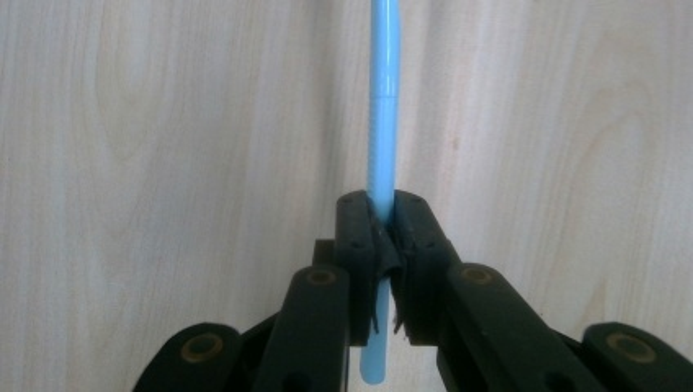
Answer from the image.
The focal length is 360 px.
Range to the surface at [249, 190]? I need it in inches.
Looks like 5.6 inches.
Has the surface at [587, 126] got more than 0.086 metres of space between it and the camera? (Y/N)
Y.
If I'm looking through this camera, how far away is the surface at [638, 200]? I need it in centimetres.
That's 14.8 centimetres.
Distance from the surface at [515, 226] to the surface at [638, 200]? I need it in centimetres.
About 5.3 centimetres.
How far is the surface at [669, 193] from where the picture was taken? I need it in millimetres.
I'd say 148 millimetres.
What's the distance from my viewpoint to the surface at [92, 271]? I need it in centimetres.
Depth: 14.2 centimetres.
